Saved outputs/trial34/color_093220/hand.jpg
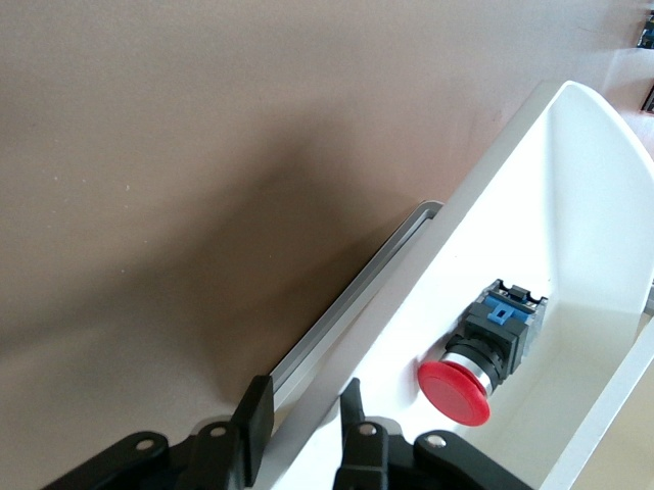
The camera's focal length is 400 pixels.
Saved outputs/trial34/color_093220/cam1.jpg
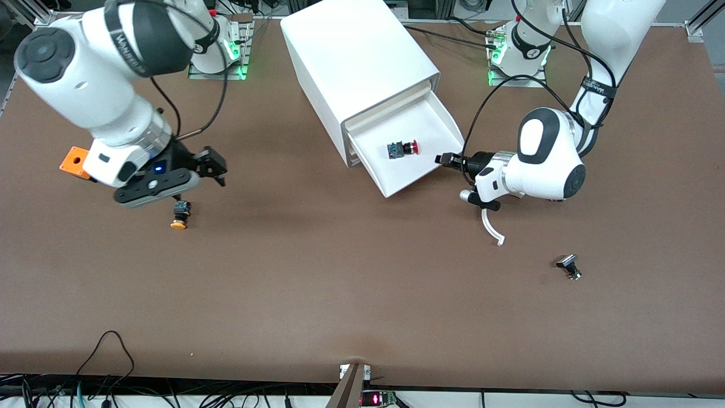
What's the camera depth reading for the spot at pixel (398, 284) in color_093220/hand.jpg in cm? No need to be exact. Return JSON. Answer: {"value_cm": 16}
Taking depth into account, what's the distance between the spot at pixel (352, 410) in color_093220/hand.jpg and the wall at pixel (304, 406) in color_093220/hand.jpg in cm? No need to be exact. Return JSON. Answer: {"value_cm": 2}
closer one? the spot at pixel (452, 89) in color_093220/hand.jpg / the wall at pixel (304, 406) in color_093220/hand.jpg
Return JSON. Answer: {"value": "wall at pixel (304, 406) in color_093220/hand.jpg"}
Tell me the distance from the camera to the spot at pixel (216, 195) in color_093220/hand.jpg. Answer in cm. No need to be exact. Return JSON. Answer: {"value_cm": 26}
